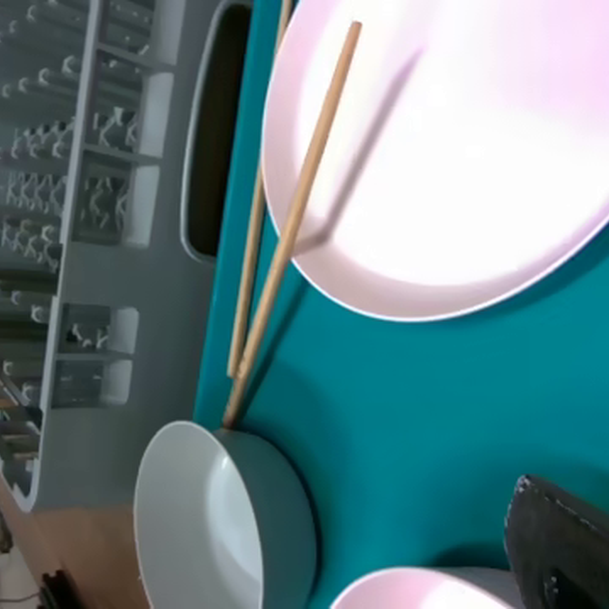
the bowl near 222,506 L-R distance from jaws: left: 0.5 inches
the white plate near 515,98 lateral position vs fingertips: right: 3.9 inches
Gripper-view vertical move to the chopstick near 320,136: up
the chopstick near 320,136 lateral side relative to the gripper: right
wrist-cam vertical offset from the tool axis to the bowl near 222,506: down: 6.9 inches
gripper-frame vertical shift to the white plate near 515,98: up: 2.2 inches
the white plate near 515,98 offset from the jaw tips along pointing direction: 5.5 inches
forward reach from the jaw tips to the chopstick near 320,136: 6.6 inches
